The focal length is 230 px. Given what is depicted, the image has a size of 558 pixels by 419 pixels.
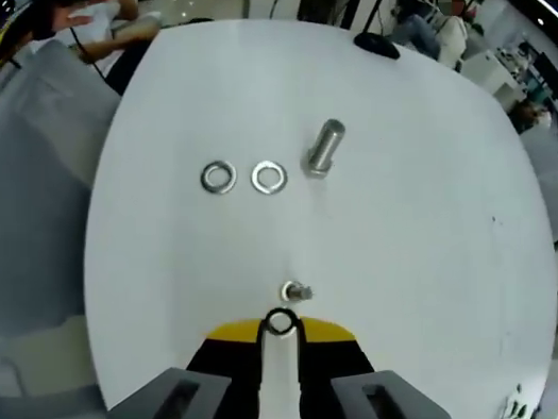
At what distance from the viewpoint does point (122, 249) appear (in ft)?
0.586

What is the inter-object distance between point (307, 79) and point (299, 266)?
259 millimetres

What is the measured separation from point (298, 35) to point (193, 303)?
46.7 cm

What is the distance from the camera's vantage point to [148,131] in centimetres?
22.8

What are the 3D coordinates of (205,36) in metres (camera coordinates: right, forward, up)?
(-0.134, 0.316, 0.328)

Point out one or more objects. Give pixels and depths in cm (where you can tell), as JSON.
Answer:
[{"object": "small washer", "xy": [279, 323]}, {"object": "small upright bolt", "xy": [294, 291]}, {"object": "large upright bolt", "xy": [325, 148], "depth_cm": 19.1}]

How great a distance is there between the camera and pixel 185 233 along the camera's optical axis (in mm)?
193

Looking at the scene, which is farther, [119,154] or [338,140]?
[119,154]

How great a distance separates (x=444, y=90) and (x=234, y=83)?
0.478m

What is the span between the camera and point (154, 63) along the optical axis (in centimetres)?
27.9

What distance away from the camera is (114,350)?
142mm

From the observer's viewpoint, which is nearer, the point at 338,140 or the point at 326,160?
the point at 338,140

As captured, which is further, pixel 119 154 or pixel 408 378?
pixel 119 154

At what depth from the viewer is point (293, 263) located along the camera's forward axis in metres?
0.196

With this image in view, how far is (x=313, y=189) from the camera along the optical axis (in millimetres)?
224

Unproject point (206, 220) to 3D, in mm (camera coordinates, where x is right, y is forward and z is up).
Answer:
(-66, 200, -10)

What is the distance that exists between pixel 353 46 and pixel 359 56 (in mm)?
45

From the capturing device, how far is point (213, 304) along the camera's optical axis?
6.88 inches
